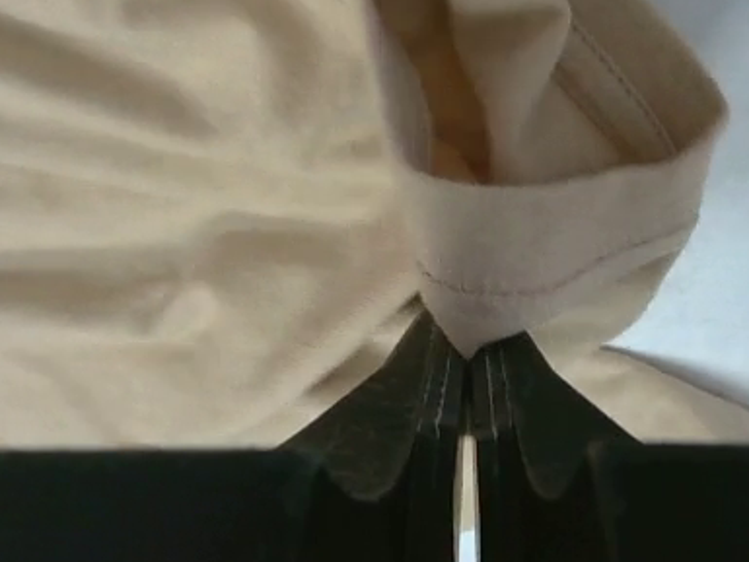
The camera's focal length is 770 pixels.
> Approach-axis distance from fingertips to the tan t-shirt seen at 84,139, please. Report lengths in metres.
0.048 m
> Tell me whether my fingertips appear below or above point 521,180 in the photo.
below
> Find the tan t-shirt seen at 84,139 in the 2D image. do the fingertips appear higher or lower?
lower
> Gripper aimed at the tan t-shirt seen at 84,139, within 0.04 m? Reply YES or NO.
NO
